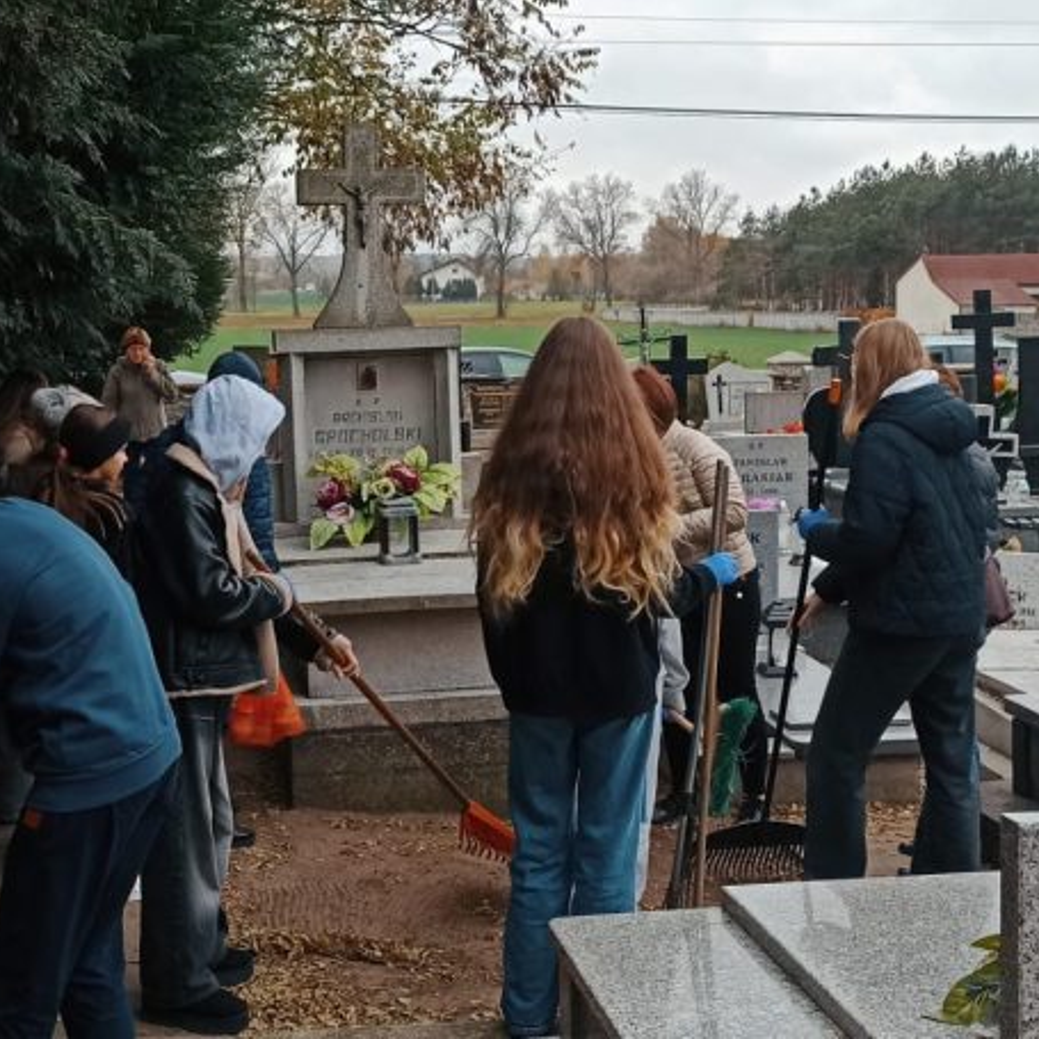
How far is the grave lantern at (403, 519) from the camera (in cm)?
782.4
